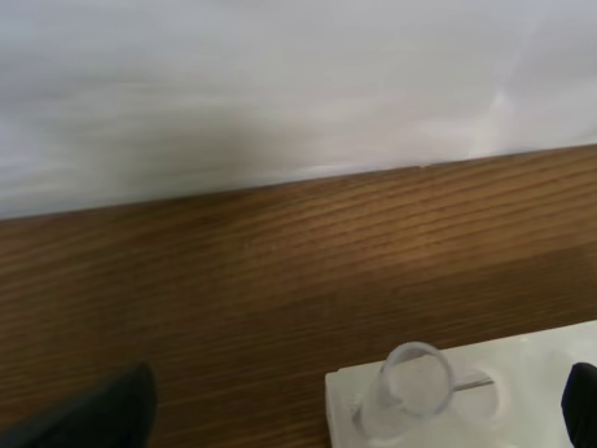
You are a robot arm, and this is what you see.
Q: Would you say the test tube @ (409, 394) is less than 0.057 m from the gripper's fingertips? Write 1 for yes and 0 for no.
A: 1
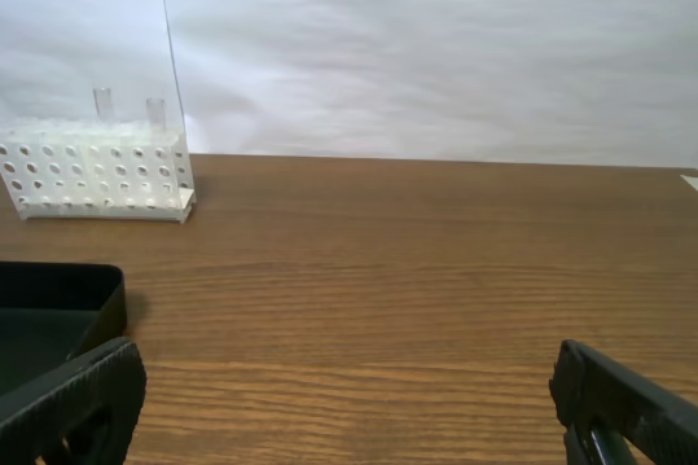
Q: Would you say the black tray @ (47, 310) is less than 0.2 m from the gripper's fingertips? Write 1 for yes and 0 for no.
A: 0
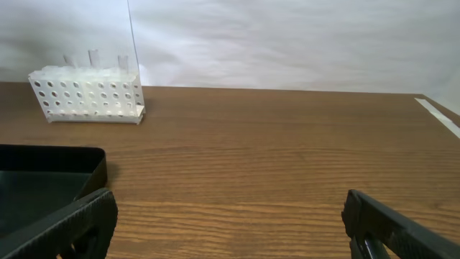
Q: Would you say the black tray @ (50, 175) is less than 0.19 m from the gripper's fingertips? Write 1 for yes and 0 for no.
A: 0
